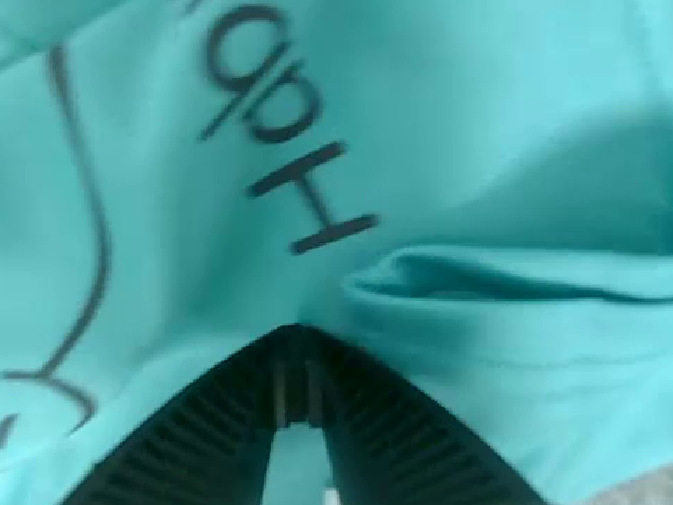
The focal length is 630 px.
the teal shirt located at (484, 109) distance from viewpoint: 11 cm
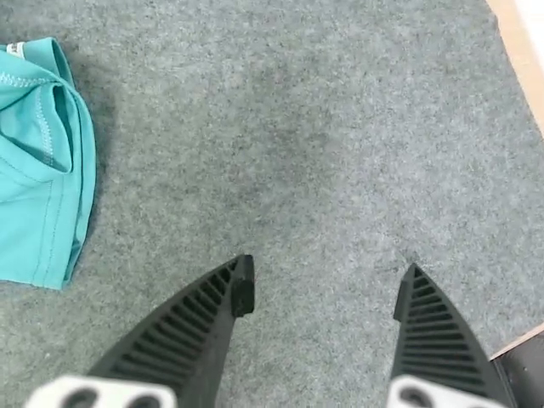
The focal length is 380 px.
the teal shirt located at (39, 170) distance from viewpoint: 25 cm
